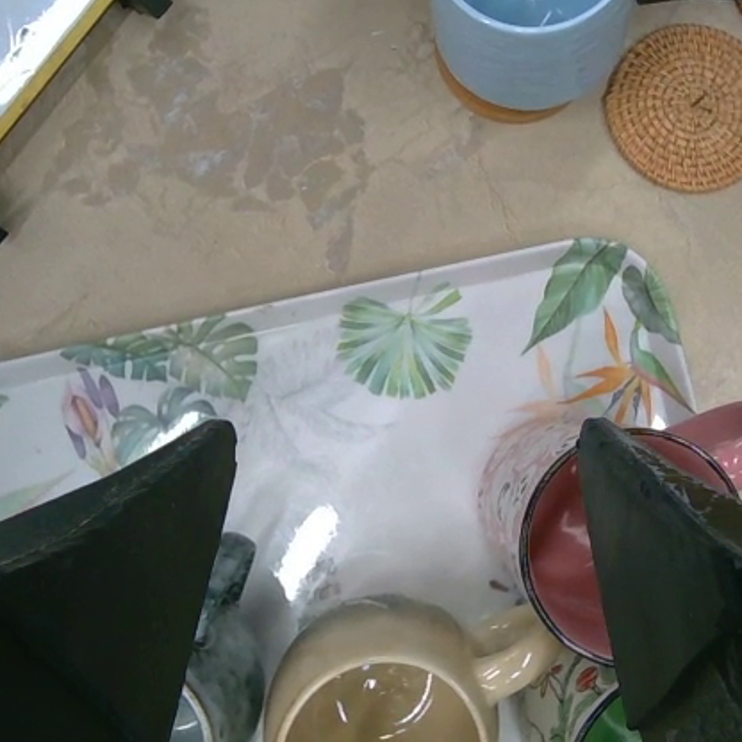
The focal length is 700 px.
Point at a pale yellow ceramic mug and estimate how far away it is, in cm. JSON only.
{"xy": [396, 687], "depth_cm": 33.2}
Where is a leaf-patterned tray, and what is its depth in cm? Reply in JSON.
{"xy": [370, 395], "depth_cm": 36.8}
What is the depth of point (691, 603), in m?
0.084
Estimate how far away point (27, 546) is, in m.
0.080
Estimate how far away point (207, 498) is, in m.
0.129
